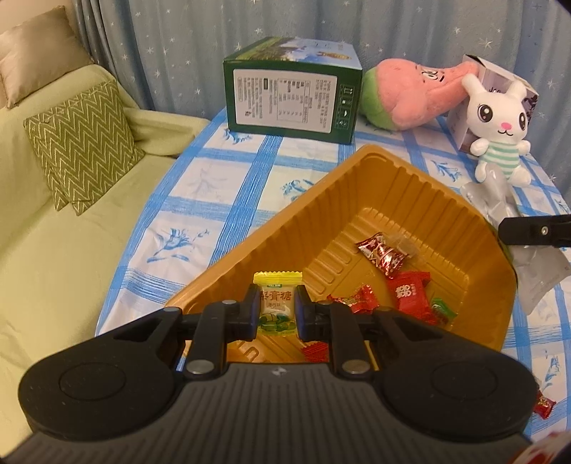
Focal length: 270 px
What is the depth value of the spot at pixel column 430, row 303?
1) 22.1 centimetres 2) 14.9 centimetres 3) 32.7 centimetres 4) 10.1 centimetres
1
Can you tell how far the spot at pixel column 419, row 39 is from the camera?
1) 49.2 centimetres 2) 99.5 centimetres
1
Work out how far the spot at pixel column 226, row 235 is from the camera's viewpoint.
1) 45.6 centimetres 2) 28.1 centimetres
2
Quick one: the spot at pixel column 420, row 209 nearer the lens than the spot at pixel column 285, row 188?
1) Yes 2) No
1
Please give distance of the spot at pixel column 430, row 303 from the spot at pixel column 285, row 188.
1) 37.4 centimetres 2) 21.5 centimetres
2
